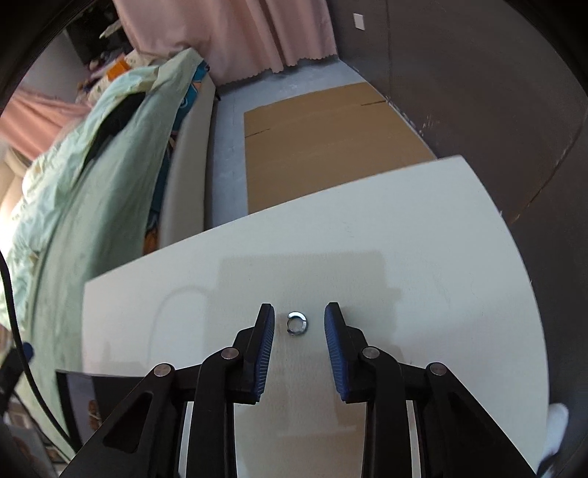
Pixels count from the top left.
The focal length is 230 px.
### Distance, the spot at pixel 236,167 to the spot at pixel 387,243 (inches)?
About 33.4 inches.

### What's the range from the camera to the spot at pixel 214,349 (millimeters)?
Its depth is about 136 millimeters.

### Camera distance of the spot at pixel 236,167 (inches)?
Roughly 33.4 inches from the viewpoint.

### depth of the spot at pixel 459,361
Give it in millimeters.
Around 96 millimeters.

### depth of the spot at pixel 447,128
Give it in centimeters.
Approximately 51.7 centimeters.

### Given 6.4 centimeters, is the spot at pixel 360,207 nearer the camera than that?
No

